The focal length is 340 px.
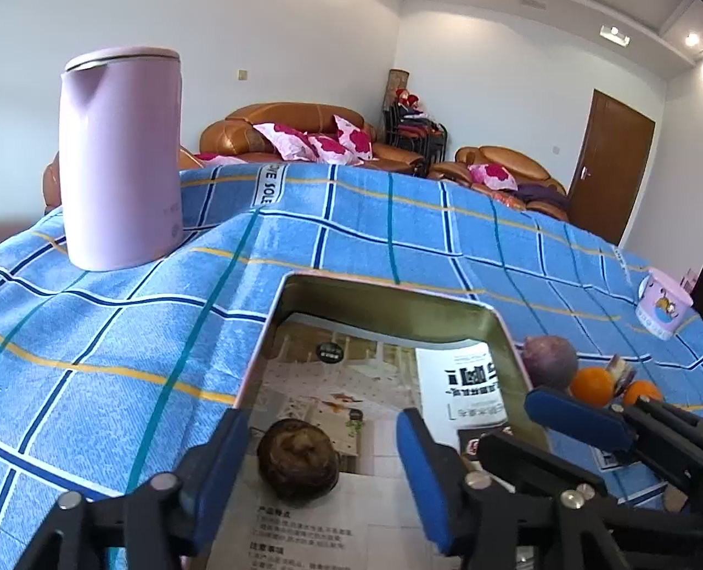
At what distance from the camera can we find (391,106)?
3685mm

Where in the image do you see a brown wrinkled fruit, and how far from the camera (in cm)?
(298, 459), 12.7 cm

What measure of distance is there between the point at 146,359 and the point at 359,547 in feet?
0.545

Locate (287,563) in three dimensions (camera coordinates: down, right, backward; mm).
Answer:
(115, -24, -102)

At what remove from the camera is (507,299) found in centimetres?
33.5

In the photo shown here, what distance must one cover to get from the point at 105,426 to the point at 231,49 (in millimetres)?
2797

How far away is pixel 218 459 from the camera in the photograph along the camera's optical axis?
0.256 ft

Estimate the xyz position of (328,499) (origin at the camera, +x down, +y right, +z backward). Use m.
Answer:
(0.100, -0.009, -0.134)

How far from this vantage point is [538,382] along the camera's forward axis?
0.205m

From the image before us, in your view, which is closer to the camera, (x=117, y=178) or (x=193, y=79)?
(x=117, y=178)

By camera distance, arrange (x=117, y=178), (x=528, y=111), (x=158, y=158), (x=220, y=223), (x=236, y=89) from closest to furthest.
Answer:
(x=117, y=178), (x=158, y=158), (x=220, y=223), (x=236, y=89), (x=528, y=111)

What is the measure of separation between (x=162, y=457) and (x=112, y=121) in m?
0.266

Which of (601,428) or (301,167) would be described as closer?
(601,428)

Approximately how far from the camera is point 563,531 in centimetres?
4.8

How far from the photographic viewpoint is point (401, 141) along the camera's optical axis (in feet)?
12.276

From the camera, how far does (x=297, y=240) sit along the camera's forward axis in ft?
1.128

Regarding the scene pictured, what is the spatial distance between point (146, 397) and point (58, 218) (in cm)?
32.8

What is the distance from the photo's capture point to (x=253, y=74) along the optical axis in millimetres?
2299
